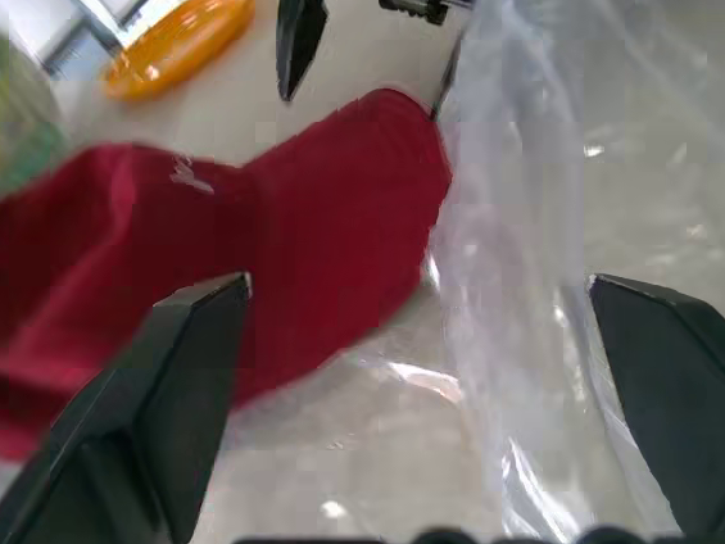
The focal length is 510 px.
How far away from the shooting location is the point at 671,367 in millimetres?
75

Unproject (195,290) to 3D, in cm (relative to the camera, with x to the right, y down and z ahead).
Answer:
(-3.0, 0.3, 9.3)

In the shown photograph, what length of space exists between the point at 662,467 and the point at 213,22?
521 millimetres

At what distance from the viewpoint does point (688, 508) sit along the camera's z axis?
0.232 ft

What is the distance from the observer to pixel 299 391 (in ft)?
0.564

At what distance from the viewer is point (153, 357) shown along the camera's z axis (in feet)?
0.223

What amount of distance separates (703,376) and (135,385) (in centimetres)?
7.6

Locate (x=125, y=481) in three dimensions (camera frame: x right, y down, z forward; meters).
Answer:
(-0.029, 0.025, 0.062)

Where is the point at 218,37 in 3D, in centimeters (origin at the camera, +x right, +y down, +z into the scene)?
(-11.7, -19.2, 41.2)

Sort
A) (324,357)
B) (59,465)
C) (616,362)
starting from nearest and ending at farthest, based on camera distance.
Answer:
(59,465) < (616,362) < (324,357)

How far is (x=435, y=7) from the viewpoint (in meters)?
0.199

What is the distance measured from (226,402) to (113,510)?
0.097 feet

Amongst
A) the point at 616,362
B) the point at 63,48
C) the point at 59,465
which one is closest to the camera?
the point at 59,465

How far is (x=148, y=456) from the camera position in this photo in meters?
0.063

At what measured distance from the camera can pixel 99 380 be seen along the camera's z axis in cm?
6.7

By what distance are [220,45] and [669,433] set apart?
434 mm

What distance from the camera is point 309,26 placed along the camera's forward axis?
8.11 inches

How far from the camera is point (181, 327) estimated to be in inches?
2.86

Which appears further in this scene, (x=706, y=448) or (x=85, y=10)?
(x=85, y=10)

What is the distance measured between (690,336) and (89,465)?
0.081 meters

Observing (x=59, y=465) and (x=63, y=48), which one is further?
(x=63, y=48)

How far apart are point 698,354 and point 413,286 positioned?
0.111 metres
